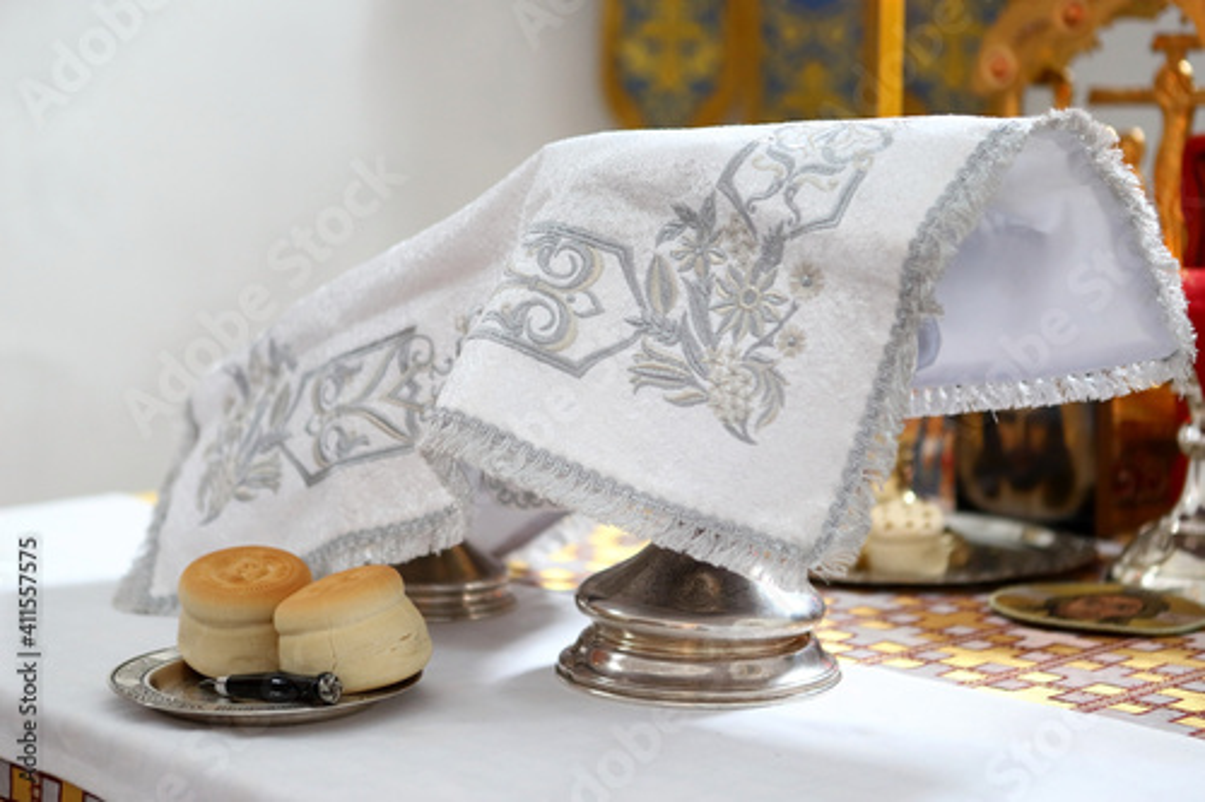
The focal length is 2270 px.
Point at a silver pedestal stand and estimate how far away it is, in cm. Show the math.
Pixel: (695, 637)
Edges: (589, 627), (832, 658)
Span in pixels = √((832 − 589)² + (658 − 627)²) = 245 px
Physical span ≈ 10.8 cm
Distance = focal length × physical span / span in pixels = 2270 × 10.8 / 245 = 100.1 cm
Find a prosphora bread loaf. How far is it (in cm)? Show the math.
Pixel: (353, 629)
Edges: (275, 622), (430, 637)
Span in pixels = √((430 − 275)² + (637 − 622)²) = 156 px
Physical span ≈ 6.5 cm
Distance = focal length × physical span / span in pixels = 2270 × 6.5 / 156 = 94.6 cm
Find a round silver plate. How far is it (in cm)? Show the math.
Pixel: (215, 709)
Edges: (109, 682), (408, 690)
Span in pixels = √((408 − 109)² + (690 − 682)²) = 299 px
Physical span ≈ 12.8 cm
Distance = focal length × physical span / span in pixels = 2270 × 12.8 / 299 = 97.2 cm
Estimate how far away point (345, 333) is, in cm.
116.1
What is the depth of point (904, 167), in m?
0.94
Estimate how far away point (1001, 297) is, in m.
1.02
